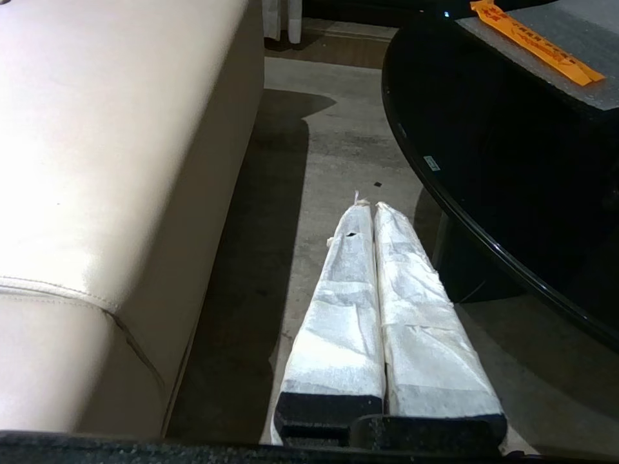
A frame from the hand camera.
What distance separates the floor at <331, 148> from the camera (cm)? 118.2
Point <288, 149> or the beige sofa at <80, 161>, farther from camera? point <288, 149>
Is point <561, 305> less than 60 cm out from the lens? Yes.
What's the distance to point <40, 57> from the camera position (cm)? 56.7
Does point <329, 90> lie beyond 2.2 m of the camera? No.
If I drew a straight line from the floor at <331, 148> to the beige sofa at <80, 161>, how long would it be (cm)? 80.5
